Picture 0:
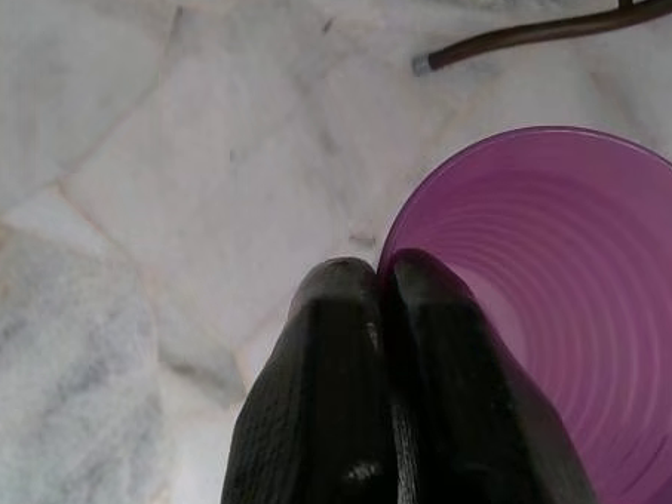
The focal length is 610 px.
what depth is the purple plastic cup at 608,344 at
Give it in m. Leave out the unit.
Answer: 0.137
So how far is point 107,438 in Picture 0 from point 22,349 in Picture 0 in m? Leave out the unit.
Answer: 0.152
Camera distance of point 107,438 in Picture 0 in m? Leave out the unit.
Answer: 0.698
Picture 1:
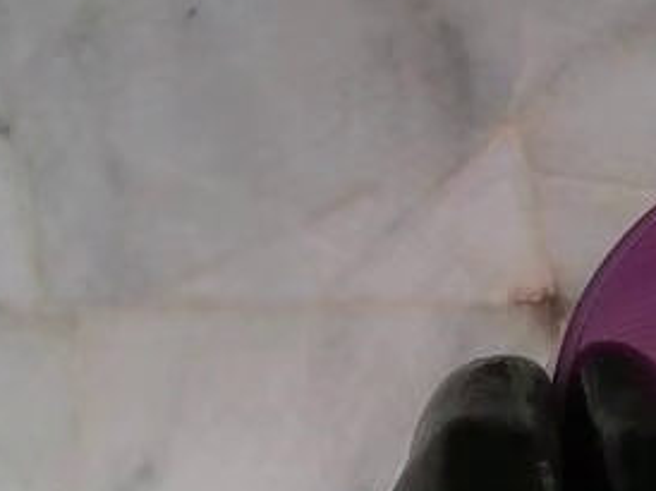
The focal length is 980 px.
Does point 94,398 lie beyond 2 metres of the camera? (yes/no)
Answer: No.
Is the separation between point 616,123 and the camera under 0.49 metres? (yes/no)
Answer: No.
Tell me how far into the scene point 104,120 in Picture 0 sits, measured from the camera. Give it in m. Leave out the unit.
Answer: 0.765
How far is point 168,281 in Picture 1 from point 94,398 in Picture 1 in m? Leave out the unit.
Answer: 0.103
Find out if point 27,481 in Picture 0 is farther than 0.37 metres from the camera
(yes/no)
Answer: Yes.
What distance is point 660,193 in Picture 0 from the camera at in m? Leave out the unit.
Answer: 0.115
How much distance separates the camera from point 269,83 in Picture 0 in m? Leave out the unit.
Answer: 0.753
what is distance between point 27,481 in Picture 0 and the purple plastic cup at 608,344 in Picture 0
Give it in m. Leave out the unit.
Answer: 0.747
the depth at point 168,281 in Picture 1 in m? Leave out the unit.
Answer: 0.751
